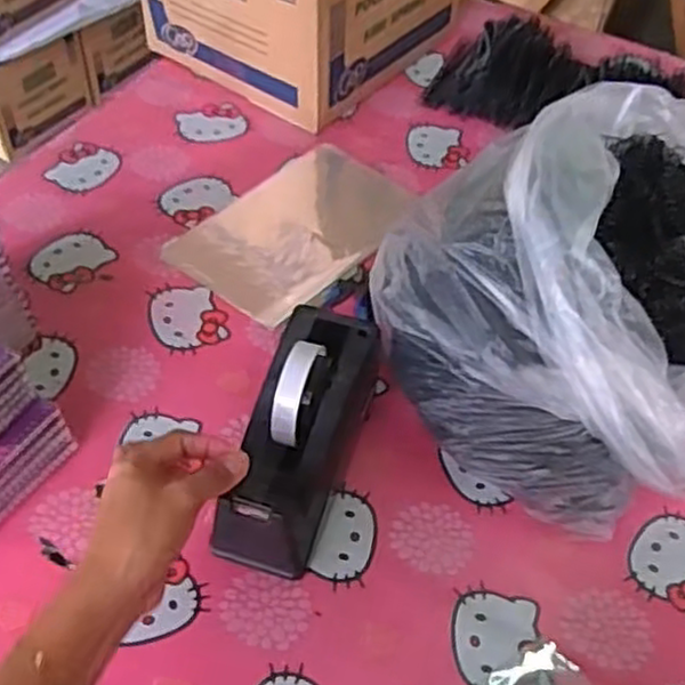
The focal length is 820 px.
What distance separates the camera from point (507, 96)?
101.1cm

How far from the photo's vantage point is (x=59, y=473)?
2.272 ft

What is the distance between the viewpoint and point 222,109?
1059 mm

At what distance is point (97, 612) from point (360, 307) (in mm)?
445

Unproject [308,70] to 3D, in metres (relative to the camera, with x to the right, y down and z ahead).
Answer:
(-0.038, -0.307, 0.962)

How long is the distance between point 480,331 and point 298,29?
0.478m

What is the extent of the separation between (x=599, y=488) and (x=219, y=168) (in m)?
0.582

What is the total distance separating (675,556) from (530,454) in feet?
0.480

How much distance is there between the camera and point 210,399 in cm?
74.8

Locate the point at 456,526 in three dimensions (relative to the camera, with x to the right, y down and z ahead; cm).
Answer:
(9.5, 15.5, 66.9)

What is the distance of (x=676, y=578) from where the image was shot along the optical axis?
641mm

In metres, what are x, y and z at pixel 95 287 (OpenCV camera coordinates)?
(-0.250, -0.053, 0.839)

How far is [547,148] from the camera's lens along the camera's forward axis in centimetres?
65.4

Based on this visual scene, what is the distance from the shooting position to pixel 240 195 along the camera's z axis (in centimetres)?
95.6

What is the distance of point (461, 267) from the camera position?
2.084 feet

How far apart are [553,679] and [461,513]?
0.500 ft

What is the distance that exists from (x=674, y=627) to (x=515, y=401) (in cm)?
21.3

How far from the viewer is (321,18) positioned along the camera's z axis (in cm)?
92.4
